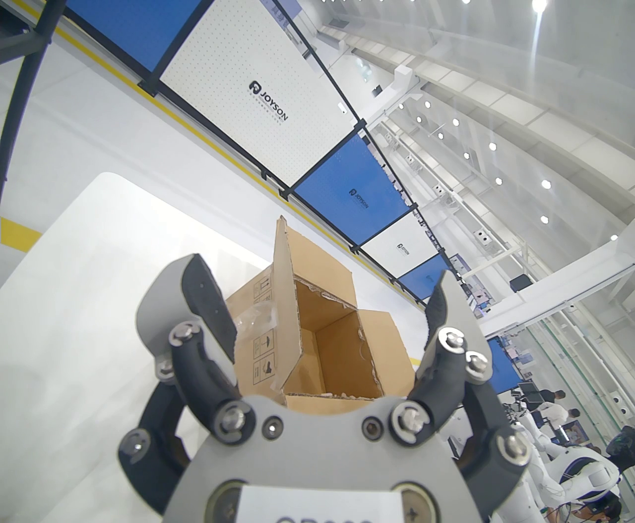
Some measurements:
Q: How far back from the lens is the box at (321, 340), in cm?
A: about 66.9 centimetres
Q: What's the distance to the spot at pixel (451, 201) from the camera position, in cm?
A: about 621.9 centimetres
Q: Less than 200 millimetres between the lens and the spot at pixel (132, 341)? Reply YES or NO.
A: NO
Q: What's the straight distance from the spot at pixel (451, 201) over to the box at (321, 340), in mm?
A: about 6766 millimetres
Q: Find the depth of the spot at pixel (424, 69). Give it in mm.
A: about 5370 millimetres
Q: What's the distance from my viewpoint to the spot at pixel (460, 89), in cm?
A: about 501.0 centimetres
